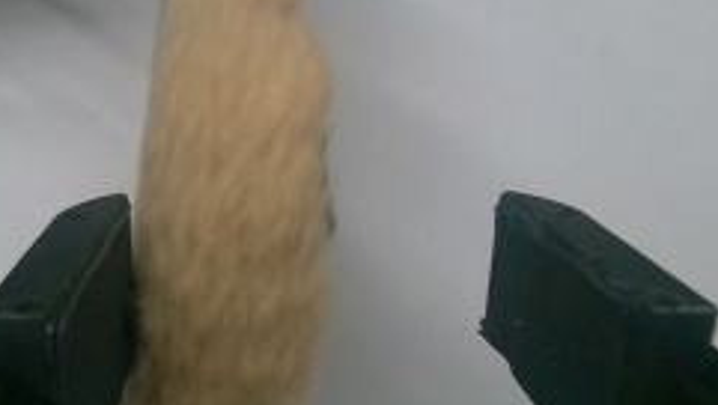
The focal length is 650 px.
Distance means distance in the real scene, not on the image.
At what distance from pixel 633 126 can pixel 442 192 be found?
91 mm

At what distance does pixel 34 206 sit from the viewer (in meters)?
0.24

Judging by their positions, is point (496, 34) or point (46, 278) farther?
point (496, 34)

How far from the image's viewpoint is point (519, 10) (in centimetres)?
33.6

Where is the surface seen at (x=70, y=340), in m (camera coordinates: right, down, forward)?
(-0.032, 0.015, 0.067)

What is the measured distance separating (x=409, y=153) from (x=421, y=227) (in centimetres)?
3.8

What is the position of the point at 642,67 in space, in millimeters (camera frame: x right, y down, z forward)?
(126, -61, 315)

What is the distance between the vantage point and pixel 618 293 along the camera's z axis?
0.08 meters

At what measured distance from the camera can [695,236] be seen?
25.7cm

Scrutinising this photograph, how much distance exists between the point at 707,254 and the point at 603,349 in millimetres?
197

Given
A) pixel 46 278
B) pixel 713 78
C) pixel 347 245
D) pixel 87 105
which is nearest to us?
pixel 46 278

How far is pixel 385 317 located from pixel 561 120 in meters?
0.12

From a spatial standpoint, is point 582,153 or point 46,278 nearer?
point 46,278

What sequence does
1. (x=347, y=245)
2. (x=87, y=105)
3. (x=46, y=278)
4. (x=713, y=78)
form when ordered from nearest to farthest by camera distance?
(x=46, y=278) < (x=347, y=245) < (x=87, y=105) < (x=713, y=78)

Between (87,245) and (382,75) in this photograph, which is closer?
(87,245)

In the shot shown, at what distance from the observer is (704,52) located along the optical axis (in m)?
0.32

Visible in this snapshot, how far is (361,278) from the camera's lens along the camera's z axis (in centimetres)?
23.3

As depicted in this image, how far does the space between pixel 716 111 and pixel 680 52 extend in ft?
0.13

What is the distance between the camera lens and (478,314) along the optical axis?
0.23 m

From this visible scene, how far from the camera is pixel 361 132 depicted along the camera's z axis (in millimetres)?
277

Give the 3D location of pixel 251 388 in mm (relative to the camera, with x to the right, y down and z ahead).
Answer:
(-15, 25, 86)

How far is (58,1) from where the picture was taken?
0.32 meters

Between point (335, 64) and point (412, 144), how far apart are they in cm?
5.9
